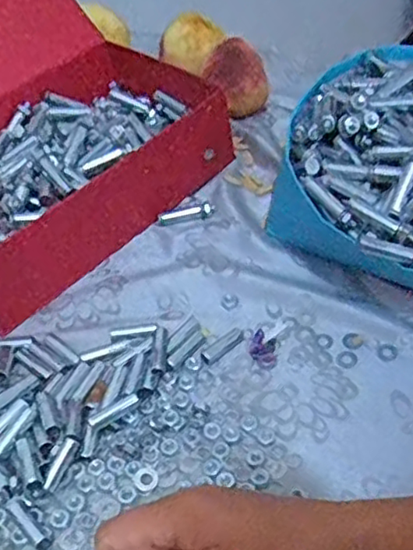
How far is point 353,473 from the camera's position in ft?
1.342

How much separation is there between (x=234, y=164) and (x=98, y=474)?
363mm

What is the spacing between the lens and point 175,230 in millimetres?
613

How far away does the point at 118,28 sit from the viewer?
0.810 meters

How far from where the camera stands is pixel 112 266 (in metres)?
0.591

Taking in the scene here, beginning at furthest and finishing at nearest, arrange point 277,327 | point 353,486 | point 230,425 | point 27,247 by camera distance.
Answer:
point 27,247 → point 277,327 → point 230,425 → point 353,486

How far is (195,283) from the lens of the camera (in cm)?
55.1

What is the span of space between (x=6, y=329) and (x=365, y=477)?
322mm

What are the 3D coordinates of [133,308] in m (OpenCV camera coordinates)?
(-0.061, 0.030, 0.543)

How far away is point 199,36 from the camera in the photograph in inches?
28.97

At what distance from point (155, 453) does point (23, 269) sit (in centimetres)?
21.7

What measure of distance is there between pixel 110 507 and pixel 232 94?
1.481 feet

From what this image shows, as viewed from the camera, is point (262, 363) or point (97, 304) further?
point (97, 304)

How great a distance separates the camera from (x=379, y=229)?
448 millimetres

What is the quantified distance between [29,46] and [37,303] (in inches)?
10.70

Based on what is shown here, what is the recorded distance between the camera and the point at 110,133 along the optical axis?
1.981 ft

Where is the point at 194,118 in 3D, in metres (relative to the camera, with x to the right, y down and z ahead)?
(-0.009, -0.143, 0.622)

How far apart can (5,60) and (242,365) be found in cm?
39.9

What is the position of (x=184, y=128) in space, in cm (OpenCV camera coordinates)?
(-1.8, -13.3, 62.2)

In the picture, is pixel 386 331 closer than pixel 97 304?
Yes

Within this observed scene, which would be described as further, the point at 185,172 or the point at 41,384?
the point at 185,172

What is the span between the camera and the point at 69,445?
1.451ft

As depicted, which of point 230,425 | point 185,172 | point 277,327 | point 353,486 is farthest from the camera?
point 185,172
